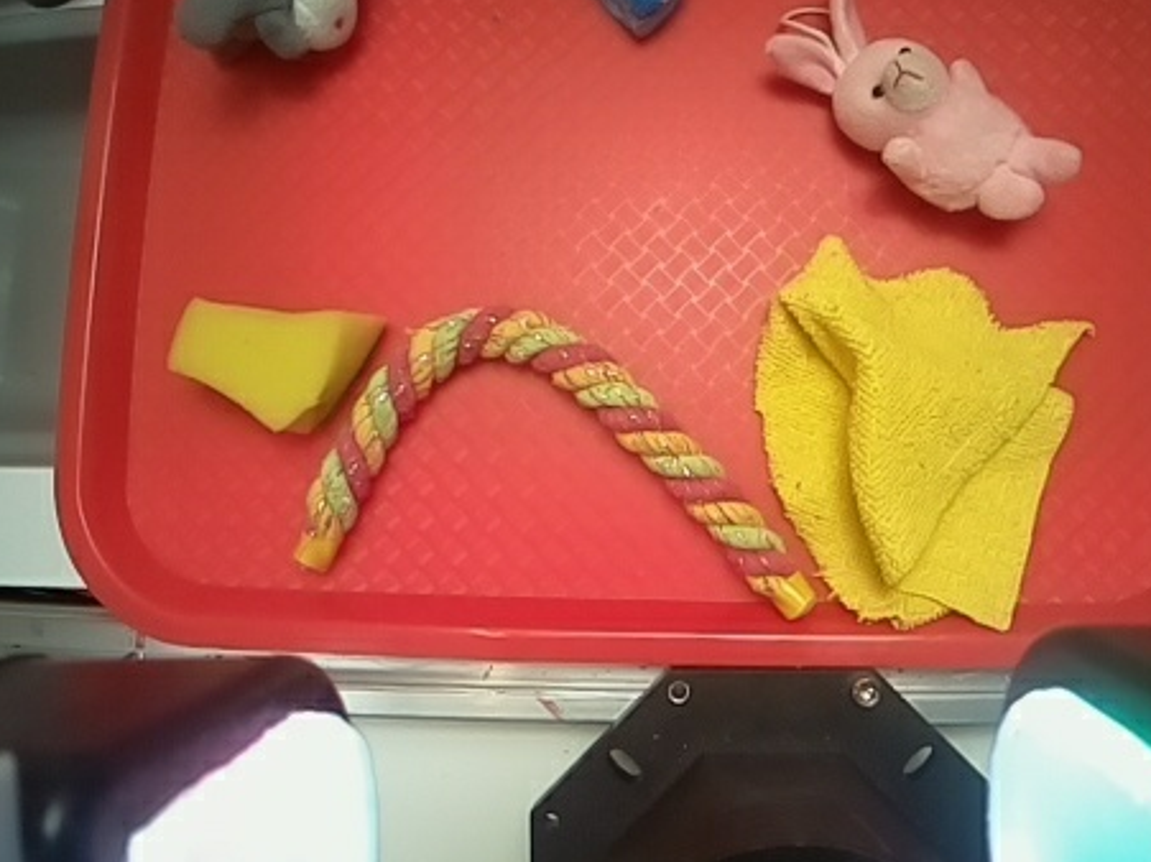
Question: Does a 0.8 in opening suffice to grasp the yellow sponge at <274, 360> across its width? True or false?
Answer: False.

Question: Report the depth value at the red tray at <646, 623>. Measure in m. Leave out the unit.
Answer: 0.290

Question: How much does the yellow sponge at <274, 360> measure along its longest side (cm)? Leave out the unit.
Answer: 6.4

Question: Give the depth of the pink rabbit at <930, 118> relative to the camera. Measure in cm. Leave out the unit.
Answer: 28.6

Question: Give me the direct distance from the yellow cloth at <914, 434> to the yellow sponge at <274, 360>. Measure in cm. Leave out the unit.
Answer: 21.6

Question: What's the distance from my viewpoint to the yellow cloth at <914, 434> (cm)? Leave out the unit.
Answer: 28.1

